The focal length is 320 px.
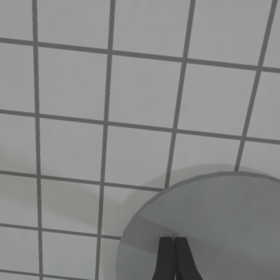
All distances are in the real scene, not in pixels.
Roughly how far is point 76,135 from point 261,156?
0.074 m

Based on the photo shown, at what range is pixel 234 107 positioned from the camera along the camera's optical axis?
119mm

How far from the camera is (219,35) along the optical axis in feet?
0.362

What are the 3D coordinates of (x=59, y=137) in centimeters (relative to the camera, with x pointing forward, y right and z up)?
(12.8, -3.2, 0.1)

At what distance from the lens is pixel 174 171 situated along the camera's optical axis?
5.14 inches

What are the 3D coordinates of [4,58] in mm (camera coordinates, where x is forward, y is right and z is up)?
(118, -50, 30)

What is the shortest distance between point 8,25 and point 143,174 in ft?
0.248

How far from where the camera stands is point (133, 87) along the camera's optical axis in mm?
119

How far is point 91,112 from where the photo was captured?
124 millimetres

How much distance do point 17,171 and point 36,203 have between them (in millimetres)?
17

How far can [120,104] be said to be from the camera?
0.122 meters

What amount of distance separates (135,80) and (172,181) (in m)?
0.045

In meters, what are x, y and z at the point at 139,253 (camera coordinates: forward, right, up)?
(0.142, 0.000, -0.051)

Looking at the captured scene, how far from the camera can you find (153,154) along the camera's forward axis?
0.421 feet

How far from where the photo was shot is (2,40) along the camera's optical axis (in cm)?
11.6

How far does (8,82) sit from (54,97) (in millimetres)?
18

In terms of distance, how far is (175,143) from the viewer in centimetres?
12.6
